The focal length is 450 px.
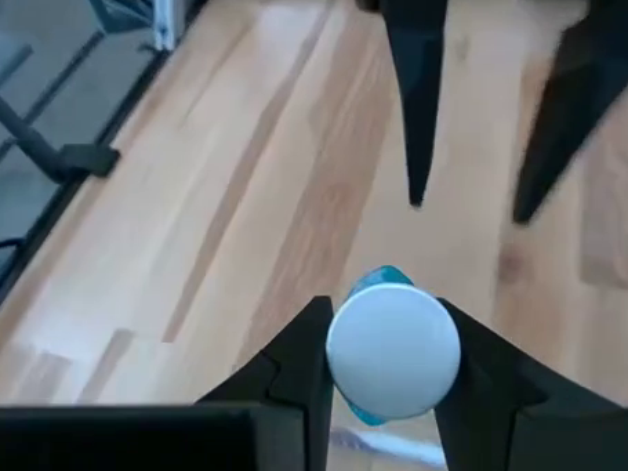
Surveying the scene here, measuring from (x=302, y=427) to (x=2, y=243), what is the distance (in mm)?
367

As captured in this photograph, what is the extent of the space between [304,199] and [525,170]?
18.7cm

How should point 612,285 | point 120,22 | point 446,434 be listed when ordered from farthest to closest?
1. point 120,22
2. point 612,285
3. point 446,434

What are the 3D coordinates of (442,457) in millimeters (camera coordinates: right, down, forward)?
(60, 103, 204)

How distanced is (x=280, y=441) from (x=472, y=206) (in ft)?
0.850

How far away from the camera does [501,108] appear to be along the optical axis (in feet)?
1.047

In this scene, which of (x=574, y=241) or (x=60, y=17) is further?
(x=60, y=17)

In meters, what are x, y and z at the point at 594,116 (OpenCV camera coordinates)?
(0.083, -0.035, 0.128)

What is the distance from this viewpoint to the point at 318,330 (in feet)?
0.276

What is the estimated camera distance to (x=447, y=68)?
353mm

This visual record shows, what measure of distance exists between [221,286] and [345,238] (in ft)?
0.281

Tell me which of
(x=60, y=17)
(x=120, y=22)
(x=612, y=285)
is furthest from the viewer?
(x=60, y=17)

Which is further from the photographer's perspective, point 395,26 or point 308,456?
point 395,26

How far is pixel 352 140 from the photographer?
33.4 centimetres

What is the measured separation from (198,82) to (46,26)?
2.043 metres

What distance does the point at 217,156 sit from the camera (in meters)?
0.356

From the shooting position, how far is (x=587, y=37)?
123 millimetres

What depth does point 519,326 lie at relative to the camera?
9.30 inches

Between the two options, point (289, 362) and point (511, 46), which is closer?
point (289, 362)

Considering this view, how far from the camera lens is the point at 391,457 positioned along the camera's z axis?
0.216m

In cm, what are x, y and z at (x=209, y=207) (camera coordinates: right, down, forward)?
(-7.5, -2.0, 32.9)

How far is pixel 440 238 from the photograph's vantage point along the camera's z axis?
27.5cm

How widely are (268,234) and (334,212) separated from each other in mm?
47
